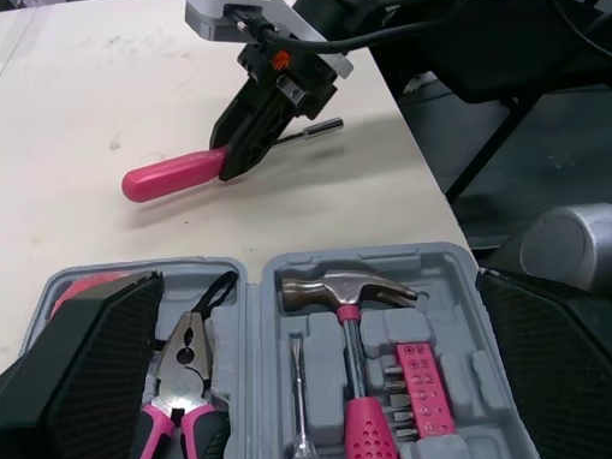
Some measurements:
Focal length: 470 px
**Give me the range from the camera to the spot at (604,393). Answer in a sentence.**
The image puts the spot at (604,393) at a depth of 0.065 m.

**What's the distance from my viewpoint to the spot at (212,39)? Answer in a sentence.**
Looking through the camera, the spot at (212,39) is about 0.275 m away.

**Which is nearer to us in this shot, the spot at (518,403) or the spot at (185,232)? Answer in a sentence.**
For the spot at (518,403) versus the spot at (185,232), closer to the camera is the spot at (518,403).

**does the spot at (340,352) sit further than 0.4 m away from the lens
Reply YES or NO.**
NO

